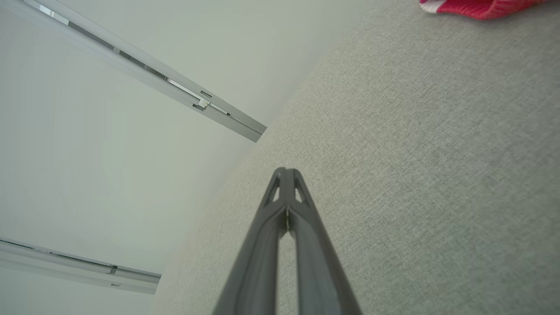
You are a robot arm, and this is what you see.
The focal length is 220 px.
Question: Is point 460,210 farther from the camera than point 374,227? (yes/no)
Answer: No

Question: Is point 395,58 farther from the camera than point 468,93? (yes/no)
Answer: Yes

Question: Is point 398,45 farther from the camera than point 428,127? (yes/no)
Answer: Yes

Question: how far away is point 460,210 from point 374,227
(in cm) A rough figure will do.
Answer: 5

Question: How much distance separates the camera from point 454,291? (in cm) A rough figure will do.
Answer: 11

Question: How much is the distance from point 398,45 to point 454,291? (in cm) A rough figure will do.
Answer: 21

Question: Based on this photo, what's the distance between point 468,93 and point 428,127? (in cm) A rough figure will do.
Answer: 3

